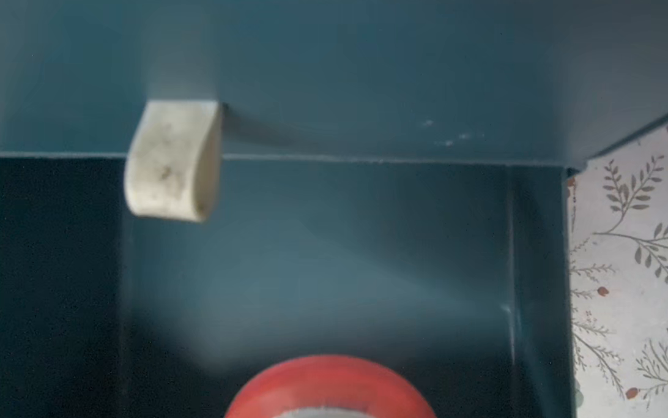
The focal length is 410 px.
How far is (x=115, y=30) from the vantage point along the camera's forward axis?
0.061m

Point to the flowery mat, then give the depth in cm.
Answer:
[656,312], 22.7 cm

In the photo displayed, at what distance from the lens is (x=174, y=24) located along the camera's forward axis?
5.9 centimetres

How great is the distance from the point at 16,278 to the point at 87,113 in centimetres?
10.9

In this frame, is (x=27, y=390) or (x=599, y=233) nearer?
(x=27, y=390)

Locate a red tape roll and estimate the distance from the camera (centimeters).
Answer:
[325,376], 9.2 centimeters

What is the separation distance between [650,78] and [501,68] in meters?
0.024

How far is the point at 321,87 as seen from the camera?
0.072 m

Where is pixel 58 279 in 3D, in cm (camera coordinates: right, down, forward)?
(-10.8, 2.7, 18.8)

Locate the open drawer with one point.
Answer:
[273, 281]

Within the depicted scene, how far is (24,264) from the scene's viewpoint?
0.178 meters

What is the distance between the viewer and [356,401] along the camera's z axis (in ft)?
0.294

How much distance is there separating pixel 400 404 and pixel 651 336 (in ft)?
0.771

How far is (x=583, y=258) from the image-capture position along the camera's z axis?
23.9 centimetres

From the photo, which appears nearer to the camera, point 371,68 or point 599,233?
point 371,68

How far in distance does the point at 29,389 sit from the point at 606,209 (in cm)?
30.1

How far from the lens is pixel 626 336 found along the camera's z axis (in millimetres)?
229

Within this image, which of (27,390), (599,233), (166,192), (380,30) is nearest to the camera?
(380,30)

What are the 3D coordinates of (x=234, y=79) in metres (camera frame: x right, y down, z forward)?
(-0.015, -0.020, 0.072)

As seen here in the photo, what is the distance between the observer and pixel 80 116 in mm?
99
